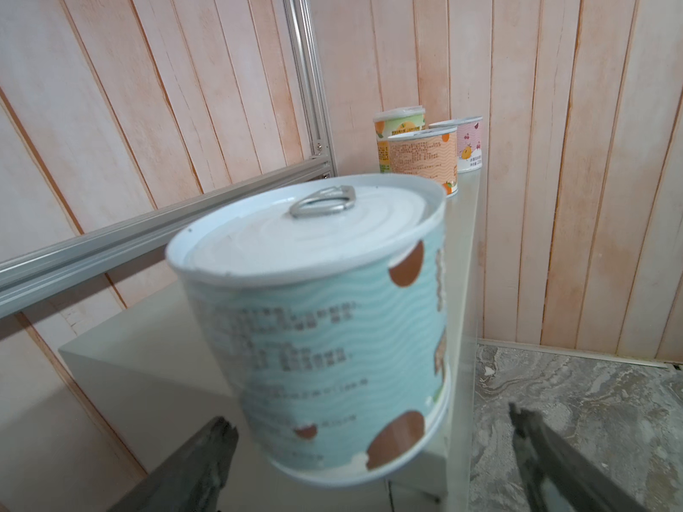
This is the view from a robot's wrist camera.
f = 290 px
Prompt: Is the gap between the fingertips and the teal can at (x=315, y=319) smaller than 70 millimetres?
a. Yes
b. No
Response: a

